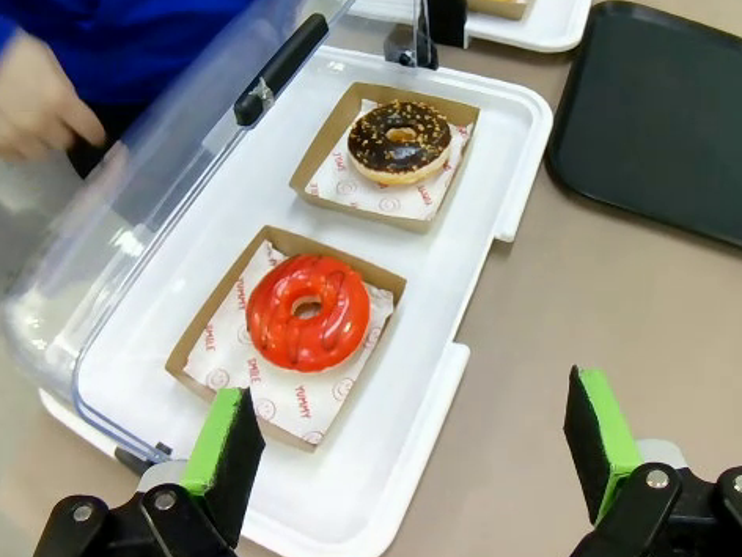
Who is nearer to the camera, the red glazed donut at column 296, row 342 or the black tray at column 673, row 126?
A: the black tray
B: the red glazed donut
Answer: B
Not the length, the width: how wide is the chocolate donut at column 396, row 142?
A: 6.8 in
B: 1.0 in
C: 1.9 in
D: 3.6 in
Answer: D
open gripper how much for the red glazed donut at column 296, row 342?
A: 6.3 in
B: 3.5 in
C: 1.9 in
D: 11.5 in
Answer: B
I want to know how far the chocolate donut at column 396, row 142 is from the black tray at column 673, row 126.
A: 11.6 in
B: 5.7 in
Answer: A
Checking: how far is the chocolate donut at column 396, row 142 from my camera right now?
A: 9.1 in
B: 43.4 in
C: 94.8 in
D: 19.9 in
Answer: D
